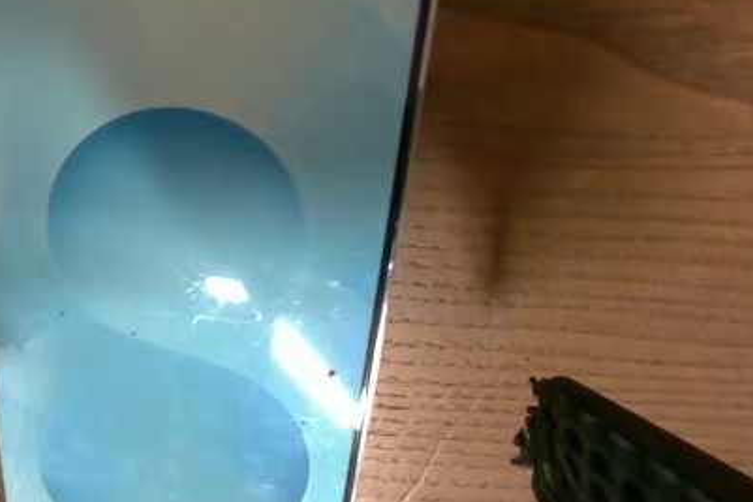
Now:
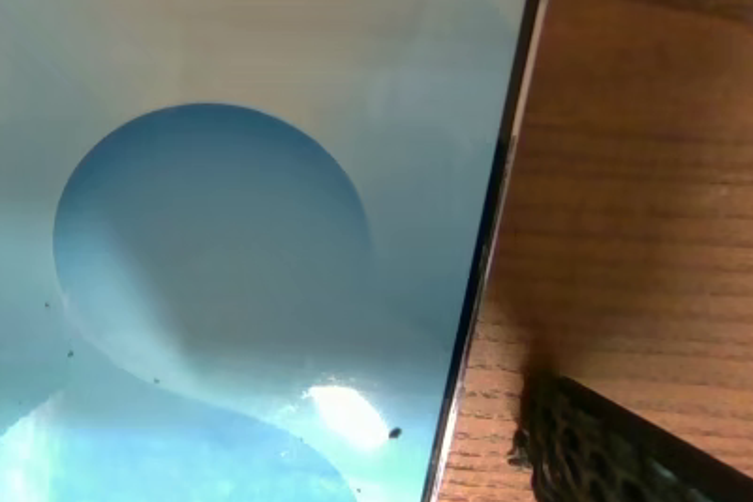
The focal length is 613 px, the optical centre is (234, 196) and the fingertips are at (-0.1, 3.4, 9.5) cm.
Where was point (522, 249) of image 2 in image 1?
[434, 222]
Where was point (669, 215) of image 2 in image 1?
[550, 193]
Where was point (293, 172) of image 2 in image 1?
[241, 162]
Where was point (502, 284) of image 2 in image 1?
[419, 252]
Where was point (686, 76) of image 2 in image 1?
[554, 82]
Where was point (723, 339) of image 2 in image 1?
[599, 294]
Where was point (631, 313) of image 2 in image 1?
[525, 274]
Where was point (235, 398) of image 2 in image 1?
[198, 347]
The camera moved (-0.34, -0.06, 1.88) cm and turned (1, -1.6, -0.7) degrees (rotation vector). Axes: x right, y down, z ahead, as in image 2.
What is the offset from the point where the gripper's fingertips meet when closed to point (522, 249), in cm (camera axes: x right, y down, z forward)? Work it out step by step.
Same point in image 1: (434, 222)
Lens distortion: small
With the camera's turn undone = (434, 222) rotated by (-1, 1.6, 0.7) degrees = (453, 236)
Shift in x = 453 - 522 = -69 px
Pixels from centre = 453 - 234 = 219 px
Depth = (focal length · move right - pixels from centre · move ahead) / shift = (613 · (-0.34) - 219 · 1.88) / (-69) = (-208.42 - 411.72) / (-69) = -620.14 / (-69) = 9.0 cm
Right of the camera = (x - centre x) · depth / focal length = (522 - 234) · 9.0 / 613 = 4.2 cm
Down from the camera = (y - centre y) · depth / focal length = (249 - 196) · 9.0 / 613 = 0.8 cm
Offset = (right, down, depth) - fingertips = (4.2, 0.8, 9.0) - (-0.1, 3.4, 9.5) = (4.3, -2.6, -0.5) cm
If I closed now, would that point be between the fingertips? no
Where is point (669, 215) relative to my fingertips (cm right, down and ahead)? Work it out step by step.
Same point in image 1: (550, 193)
Lens distortion: small
With the camera's turn undone = (550, 193) rotated by (-1, 1.6, 0.7) degrees = (572, 208)
Shift in x = 572 - 669 = -97 px
Pixels from centre = 572 - 234 = 338 px
Depth = (focal length · move right - pixels from centre · move ahead) / shift = (613 · (-0.34) - 338 · 1.88) / (-97) = (-208.42 - 635.44) / (-97) = -843.86 / (-97) = 8.7 cm
Right of the camera = (x - centre x) · depth / focal length = (669 - 234) · 8.7 / 613 = 6.2 cm
Down from the camera = (y - centre y) · depth / focal length = (215 - 196) · 8.7 / 613 = 0.3 cm
Offset = (right, down, depth) - fingertips = (6.2, 0.3, 8.7) - (-0.1, 3.4, 9.5) = (6.3, -3.1, -0.8) cm
If I closed now, would that point be between the fingertips? no
